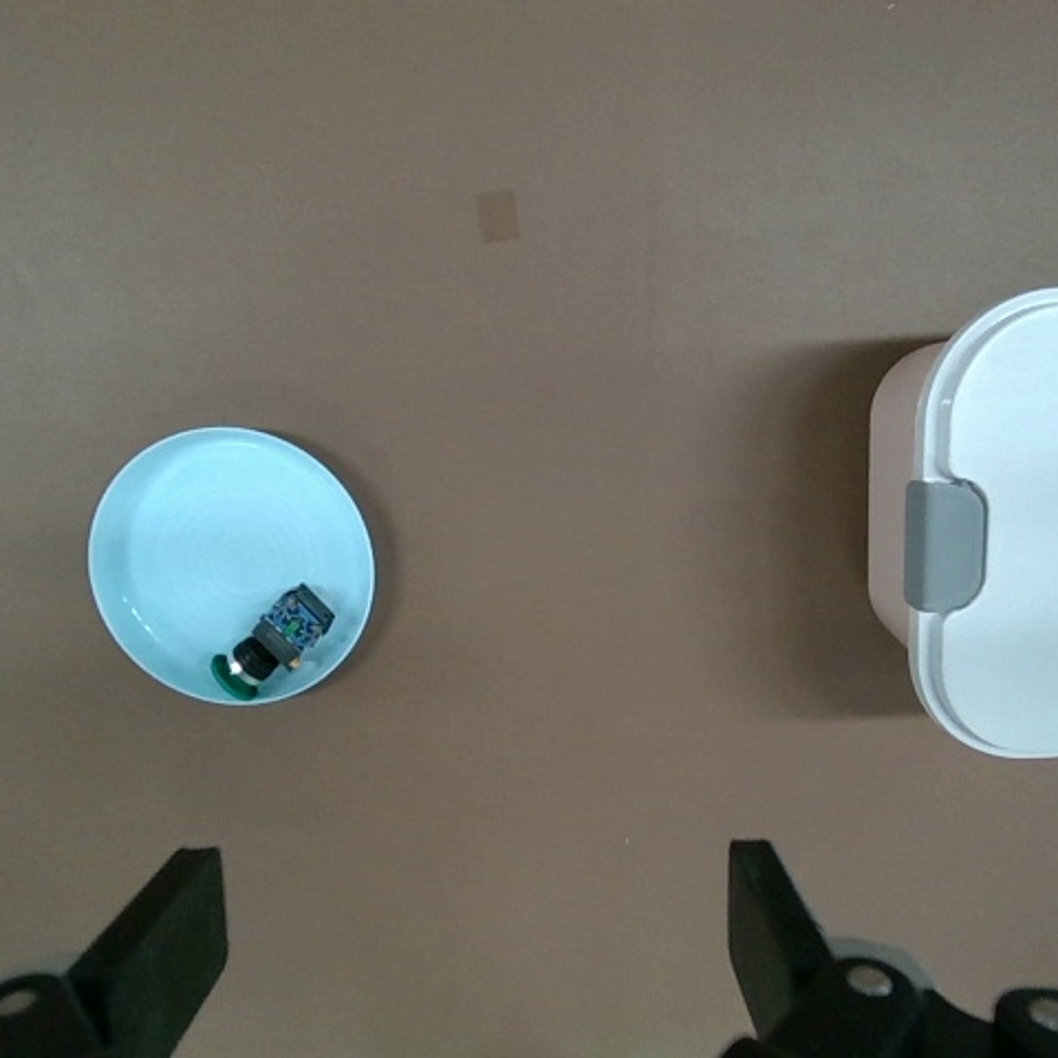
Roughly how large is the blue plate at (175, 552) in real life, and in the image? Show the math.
Actual size ≈ 18.4 cm
Edges: (89, 566), (373, 566)
Apparent size = 373 − 89 = 284 px
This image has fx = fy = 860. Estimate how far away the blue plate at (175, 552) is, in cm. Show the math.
Depth = focal length × actual size / apparent size = 860 × 18.4 / 284 = 55.7 cm
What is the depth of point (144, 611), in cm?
57.2
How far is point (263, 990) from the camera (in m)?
0.63
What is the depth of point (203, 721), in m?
0.59
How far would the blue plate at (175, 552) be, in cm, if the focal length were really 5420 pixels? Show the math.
Depth = focal length × actual size / apparent size = 5420 × 18.4 / 284 = 351.2 cm
